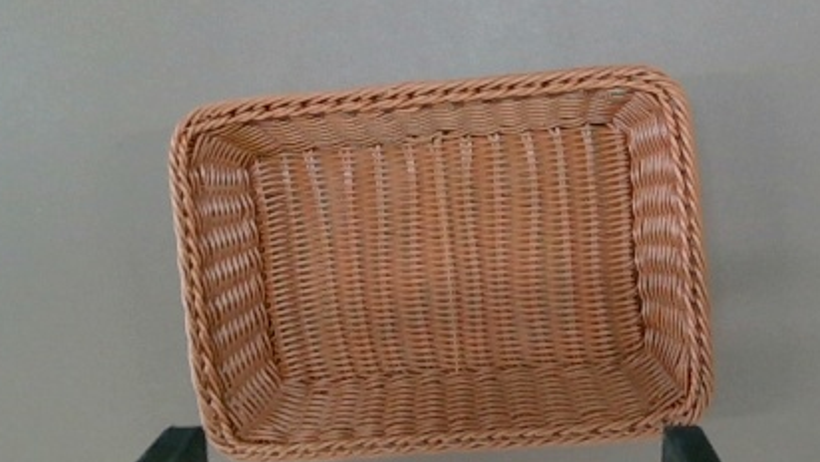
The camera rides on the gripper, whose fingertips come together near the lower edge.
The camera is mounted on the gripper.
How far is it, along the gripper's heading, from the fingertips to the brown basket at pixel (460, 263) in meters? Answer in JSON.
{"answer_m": 0.380}
